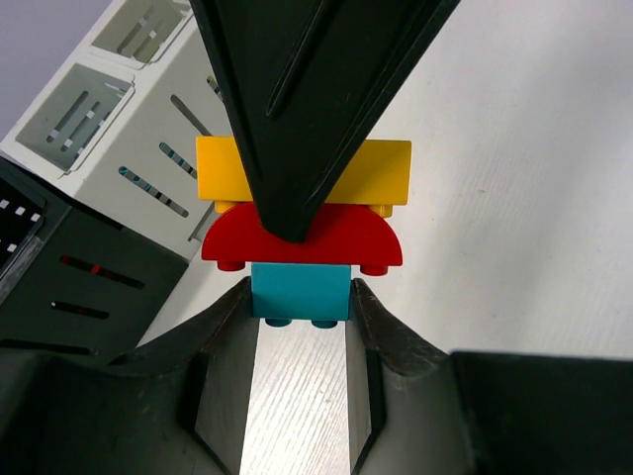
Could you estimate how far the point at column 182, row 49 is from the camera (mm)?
259 millimetres
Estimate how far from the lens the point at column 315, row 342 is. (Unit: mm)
293 millimetres
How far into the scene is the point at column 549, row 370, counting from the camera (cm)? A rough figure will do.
3 centimetres
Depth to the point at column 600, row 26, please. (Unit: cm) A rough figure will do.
31 centimetres
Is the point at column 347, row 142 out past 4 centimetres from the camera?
yes
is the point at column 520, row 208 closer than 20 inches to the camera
yes
